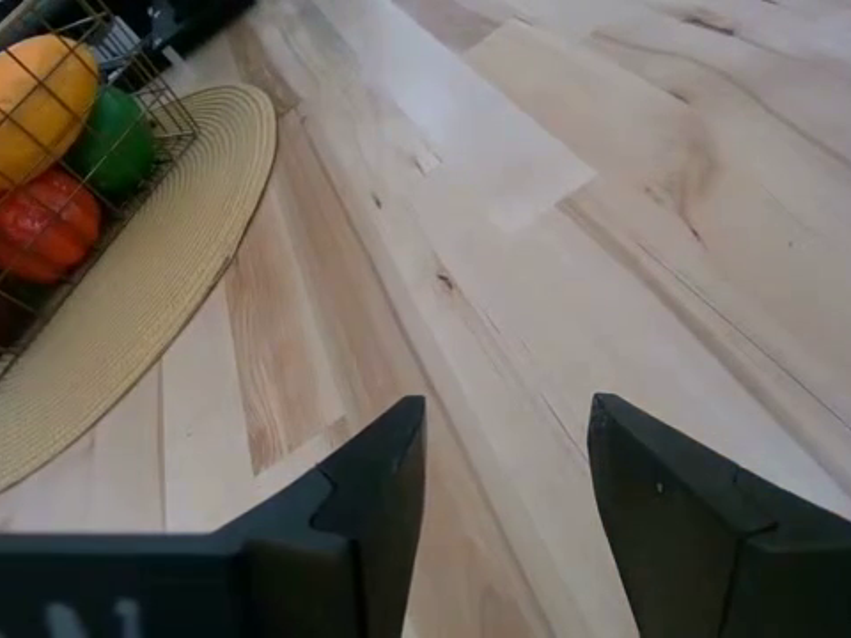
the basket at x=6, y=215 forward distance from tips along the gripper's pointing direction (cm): 25.8
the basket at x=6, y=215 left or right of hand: left
